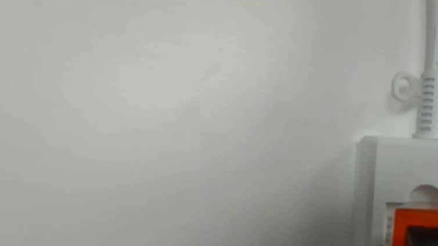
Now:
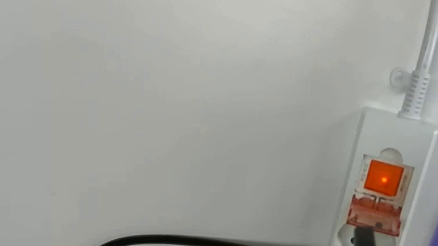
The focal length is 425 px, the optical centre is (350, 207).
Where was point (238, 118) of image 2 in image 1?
[175, 192]
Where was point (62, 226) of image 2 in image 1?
out of view
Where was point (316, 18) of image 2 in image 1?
[268, 26]
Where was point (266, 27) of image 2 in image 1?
[196, 51]
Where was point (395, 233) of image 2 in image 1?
out of view
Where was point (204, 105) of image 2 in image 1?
[117, 183]
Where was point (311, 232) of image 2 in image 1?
out of view
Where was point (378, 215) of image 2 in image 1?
out of view
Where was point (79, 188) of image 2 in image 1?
out of view
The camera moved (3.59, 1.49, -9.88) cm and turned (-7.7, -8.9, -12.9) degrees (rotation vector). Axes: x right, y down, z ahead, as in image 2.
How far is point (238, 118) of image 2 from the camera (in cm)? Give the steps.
In image 1: (175, 192)
Lens distortion: small
Corrected for the turn = (175, 192) rotated by (7.7, 8.9, 12.9) degrees = (259, 106)
Parallax in x = 259 − 238 = 21 px
Pixels from centre = 259 − 350 = -91 px
Depth = (focal length × move right − pixels from centre × move ahead) / parallax = (425 × 3.59 − (-91) × (-9.88)) / 21 = (1525.75 − 899.08) / 21 = 626.67 / 21 = 29.8 cm
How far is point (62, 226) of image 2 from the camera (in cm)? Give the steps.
In image 1: out of view, so can't triangulate
Depth ≈ 33.8 cm
